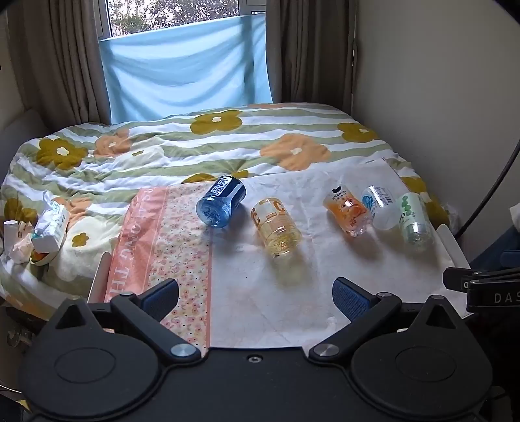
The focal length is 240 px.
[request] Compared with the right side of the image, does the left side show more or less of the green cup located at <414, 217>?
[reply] less
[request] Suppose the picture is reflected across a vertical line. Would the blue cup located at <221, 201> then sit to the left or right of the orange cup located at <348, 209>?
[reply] right
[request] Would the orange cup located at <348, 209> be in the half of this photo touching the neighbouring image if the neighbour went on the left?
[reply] no
